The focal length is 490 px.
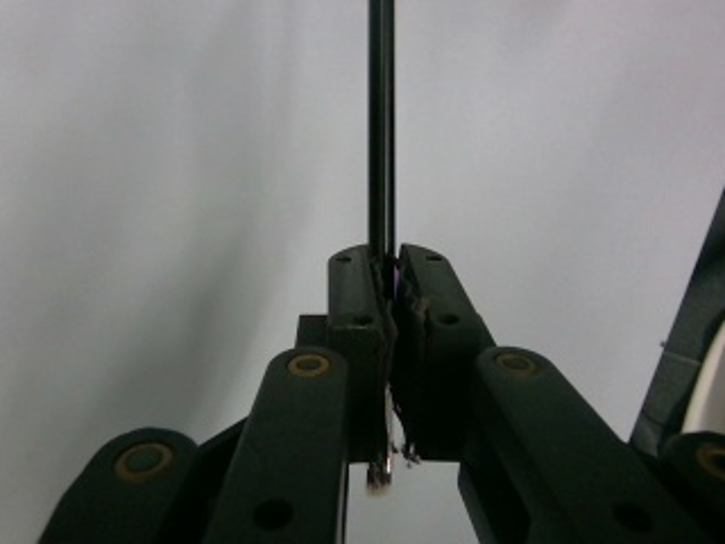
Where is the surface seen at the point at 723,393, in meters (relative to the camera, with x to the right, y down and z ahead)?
(0.187, 0.063, 0.263)

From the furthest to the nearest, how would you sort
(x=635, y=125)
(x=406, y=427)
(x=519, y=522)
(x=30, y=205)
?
1. (x=635, y=125)
2. (x=30, y=205)
3. (x=406, y=427)
4. (x=519, y=522)

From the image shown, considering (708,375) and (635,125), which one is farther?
(708,375)

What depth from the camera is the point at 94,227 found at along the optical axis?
16.2 cm

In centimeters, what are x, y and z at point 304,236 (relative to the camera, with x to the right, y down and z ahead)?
(-2.1, -1.3, 17.9)

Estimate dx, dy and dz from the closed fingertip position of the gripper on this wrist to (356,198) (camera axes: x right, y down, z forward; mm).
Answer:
(-6, -35, 69)

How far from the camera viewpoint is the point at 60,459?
0.16 meters

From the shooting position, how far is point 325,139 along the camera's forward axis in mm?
180

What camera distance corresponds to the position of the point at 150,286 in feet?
0.55

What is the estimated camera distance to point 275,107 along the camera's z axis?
17.6 centimetres

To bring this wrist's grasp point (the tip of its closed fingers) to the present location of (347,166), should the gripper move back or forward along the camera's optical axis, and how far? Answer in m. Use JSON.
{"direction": "forward", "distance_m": 0.068}

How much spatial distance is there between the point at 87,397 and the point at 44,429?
0.02 meters

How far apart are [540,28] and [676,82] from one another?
66 mm

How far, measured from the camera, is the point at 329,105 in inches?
7.10

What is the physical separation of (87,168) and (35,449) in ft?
0.32

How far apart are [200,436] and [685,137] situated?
0.757ft

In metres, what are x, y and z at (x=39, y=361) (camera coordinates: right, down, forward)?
(-0.108, 0.030, 0.158)

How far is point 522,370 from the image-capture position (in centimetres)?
7.4

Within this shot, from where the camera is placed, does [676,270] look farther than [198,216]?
Yes

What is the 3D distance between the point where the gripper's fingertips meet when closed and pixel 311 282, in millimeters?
69

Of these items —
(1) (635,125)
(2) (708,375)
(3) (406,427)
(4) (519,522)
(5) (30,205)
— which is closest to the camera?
(4) (519,522)

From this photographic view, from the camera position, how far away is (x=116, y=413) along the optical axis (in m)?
0.16

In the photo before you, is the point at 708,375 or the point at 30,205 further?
the point at 708,375

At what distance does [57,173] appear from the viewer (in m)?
0.16

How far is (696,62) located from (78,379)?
0.28 m

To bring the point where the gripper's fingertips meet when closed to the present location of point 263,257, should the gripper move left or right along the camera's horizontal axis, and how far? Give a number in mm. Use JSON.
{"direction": "left", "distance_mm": 39}

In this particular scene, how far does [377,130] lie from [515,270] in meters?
0.12
